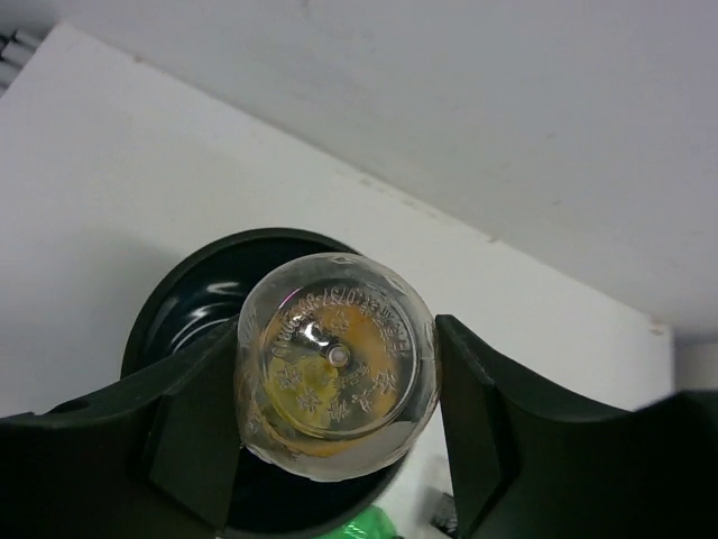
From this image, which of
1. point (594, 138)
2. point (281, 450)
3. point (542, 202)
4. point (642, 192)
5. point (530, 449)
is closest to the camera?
point (530, 449)

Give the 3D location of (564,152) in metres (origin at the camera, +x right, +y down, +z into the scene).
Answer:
(0.235, -0.143, 0.504)

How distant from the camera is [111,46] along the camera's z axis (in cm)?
52.6

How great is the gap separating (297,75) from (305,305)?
438mm

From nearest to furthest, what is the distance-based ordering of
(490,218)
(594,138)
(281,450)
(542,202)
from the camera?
1. (281,450)
2. (594,138)
3. (542,202)
4. (490,218)

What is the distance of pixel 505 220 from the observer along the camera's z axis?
2.144 ft

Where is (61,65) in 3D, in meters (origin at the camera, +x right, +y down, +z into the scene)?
(-0.346, -0.241, 0.497)

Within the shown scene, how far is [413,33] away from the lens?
417 mm

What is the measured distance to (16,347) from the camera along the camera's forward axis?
41.5 cm

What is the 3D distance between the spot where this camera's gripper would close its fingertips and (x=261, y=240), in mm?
158

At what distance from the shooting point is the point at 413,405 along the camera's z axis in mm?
128

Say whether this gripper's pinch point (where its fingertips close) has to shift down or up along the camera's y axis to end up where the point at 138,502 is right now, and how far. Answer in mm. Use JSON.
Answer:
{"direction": "down", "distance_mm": 22}

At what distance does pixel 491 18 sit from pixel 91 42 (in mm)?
462

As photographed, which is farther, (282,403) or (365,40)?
(365,40)

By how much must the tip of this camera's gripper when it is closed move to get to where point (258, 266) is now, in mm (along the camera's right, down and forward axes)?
(-67, -23, 159)

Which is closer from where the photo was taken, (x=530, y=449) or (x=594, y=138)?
(x=530, y=449)

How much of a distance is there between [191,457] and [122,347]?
0.417 metres

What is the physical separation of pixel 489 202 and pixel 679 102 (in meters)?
0.251

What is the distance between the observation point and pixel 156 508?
7.9 centimetres

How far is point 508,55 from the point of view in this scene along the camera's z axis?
0.414m

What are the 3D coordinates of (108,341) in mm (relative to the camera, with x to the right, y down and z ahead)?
(-261, 68, 447)

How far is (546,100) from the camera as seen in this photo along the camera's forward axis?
1.473 ft

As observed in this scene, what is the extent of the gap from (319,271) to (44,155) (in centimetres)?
48.0

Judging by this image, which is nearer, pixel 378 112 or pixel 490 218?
pixel 378 112

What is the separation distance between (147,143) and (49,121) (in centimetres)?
9.8

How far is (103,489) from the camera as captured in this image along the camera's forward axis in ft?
0.209

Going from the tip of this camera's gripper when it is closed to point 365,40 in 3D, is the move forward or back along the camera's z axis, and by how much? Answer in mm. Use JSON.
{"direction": "forward", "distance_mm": 287}
